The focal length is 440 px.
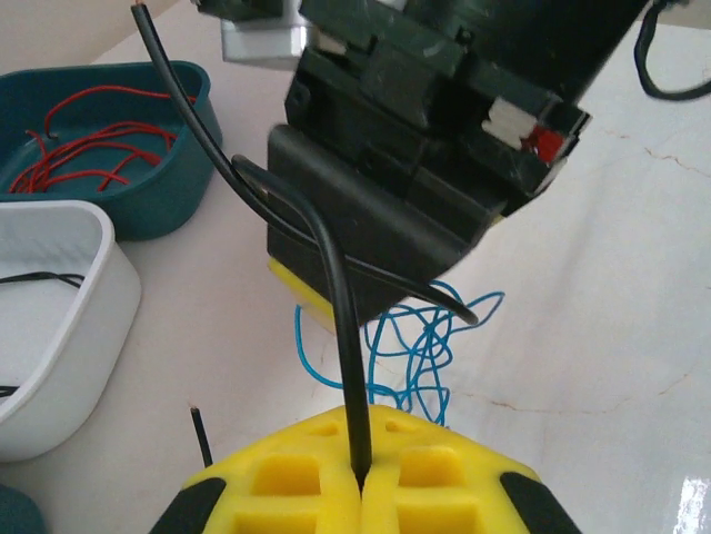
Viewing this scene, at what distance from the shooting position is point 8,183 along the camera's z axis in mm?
413

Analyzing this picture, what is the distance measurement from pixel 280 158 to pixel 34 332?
0.974ft

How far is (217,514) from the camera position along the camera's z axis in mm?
55

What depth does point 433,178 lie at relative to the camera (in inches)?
4.01

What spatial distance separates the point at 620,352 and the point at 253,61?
0.246 m

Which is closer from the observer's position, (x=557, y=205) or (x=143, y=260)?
(x=557, y=205)

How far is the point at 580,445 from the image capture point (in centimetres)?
22.7

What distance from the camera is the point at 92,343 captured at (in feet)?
0.833

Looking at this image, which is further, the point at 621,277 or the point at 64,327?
the point at 621,277

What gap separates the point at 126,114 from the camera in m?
0.425

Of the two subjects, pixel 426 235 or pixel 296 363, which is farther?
pixel 296 363

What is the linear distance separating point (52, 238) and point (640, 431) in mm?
398

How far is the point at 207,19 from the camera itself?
1.843ft

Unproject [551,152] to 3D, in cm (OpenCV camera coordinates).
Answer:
(4.5, -2.6, 10.1)

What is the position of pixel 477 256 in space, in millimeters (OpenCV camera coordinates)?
(84, -7, 302)

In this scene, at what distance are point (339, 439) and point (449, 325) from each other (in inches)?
8.20

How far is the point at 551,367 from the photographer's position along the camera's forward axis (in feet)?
0.827

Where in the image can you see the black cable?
(342,323)
